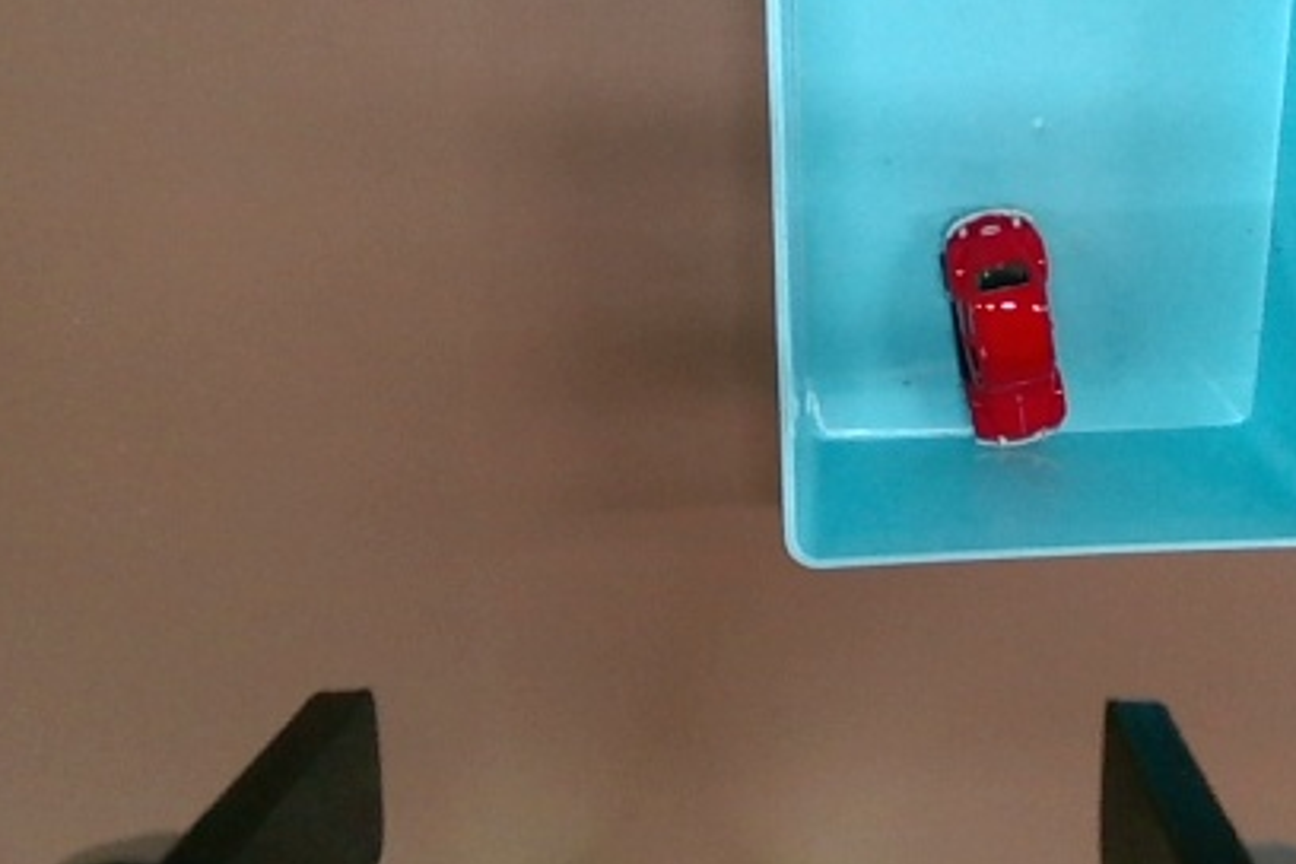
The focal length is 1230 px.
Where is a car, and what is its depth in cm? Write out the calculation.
Location: (999, 271)
Opposite edges: (988, 210), (1018, 440)
Size in the image = √((1018 − 988)² + (440 − 210)²) = 232 px
Actual size ≈ 10.7 cm
Distance from the camera = focal length × actual size / size in the image = 1230 × 10.7 / 232 = 56.7 cm
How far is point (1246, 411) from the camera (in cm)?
60.3
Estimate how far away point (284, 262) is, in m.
0.560
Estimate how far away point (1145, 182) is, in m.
0.569
